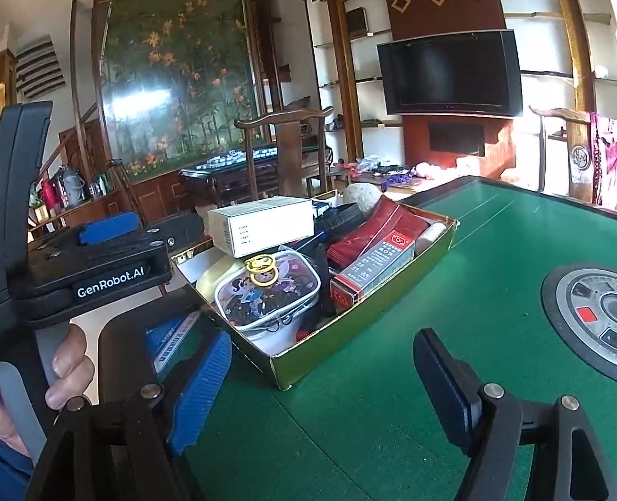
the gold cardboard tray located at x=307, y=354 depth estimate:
21 centimetres
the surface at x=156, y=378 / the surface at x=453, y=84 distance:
245 centimetres
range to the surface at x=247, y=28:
266 centimetres
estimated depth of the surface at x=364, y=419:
18 centimetres
